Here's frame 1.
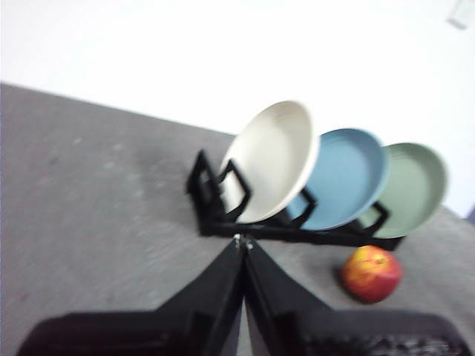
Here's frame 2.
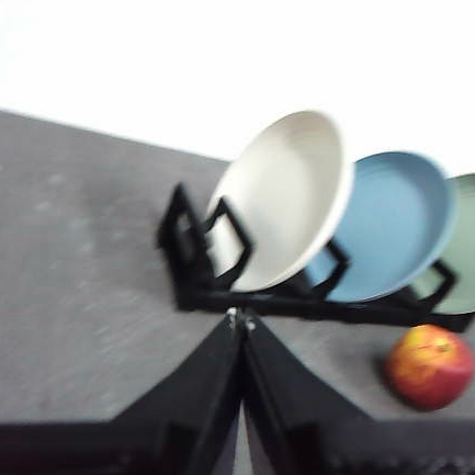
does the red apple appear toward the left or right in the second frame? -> right
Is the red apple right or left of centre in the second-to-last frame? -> right
